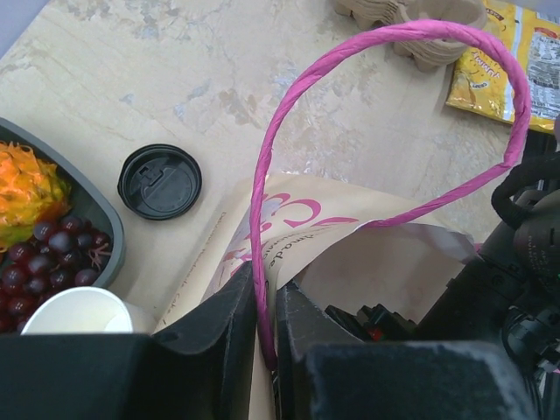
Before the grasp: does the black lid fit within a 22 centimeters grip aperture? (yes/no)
Yes.

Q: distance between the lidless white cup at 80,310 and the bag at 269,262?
24.4 centimeters.

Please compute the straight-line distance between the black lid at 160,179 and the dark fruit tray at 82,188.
8.3 centimeters.

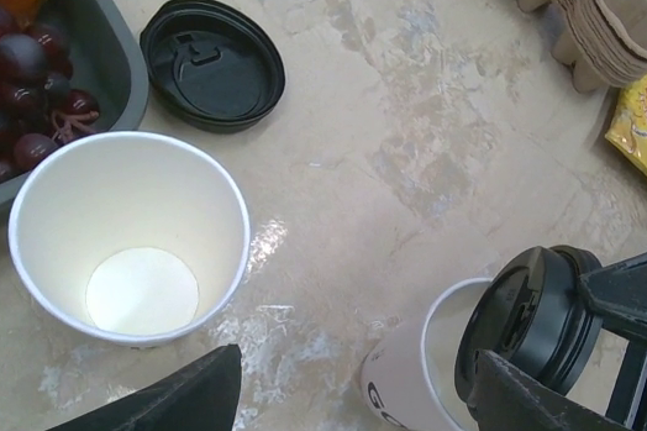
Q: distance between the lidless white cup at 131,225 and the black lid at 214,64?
14.0 centimeters.

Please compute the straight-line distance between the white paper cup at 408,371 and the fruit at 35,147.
22.3 centimeters.

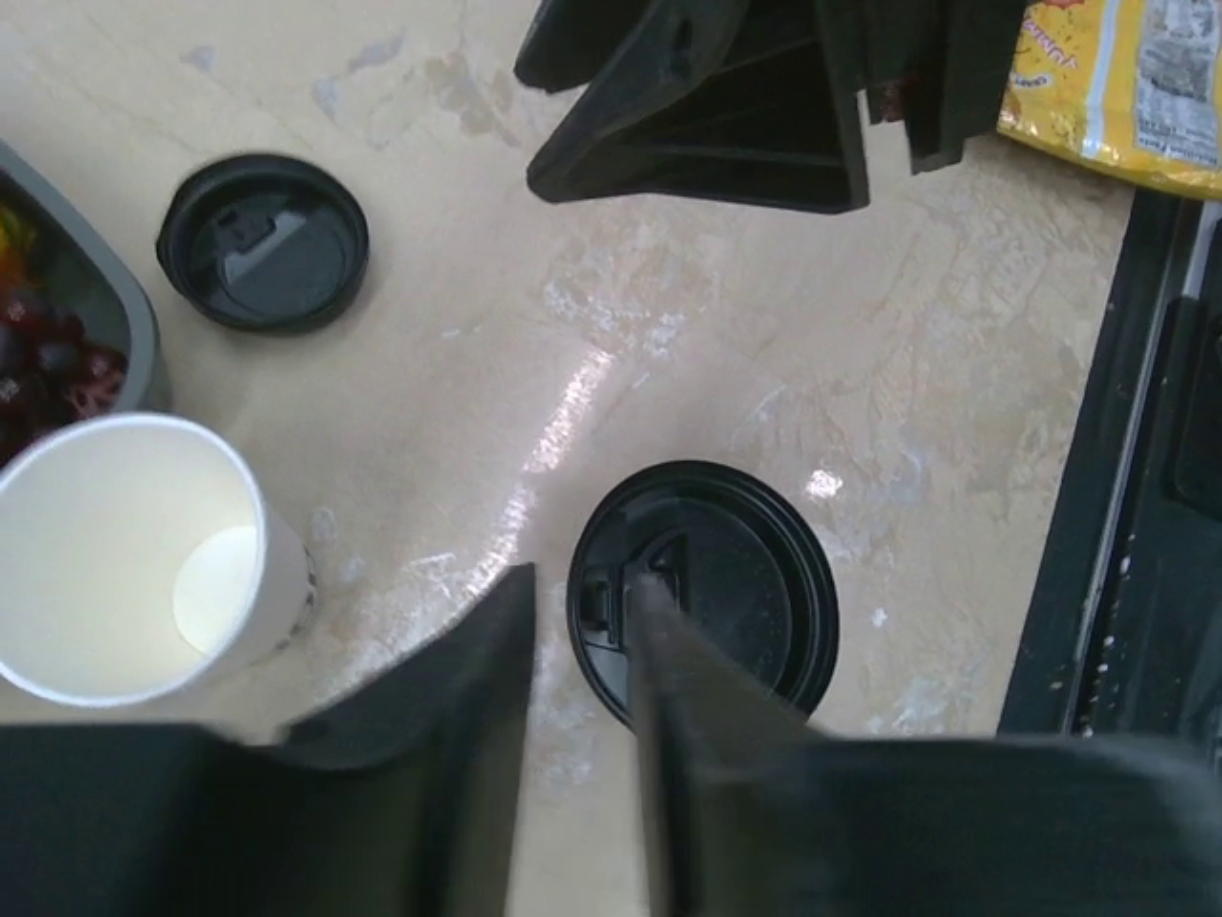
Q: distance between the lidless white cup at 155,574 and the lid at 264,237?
16.6 centimeters.

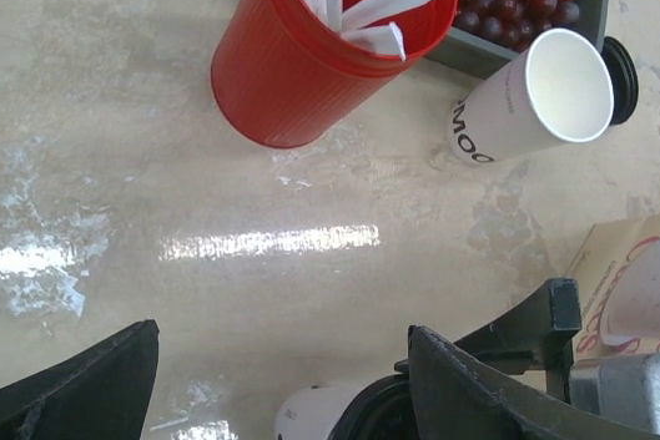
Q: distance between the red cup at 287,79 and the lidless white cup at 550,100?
22.3 centimeters.

